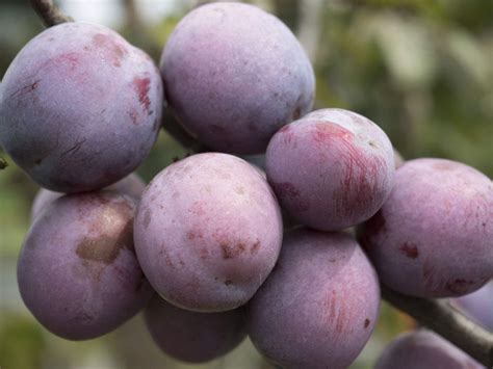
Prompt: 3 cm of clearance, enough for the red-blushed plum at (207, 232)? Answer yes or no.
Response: no

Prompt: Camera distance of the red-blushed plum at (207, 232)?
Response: 30.7 cm

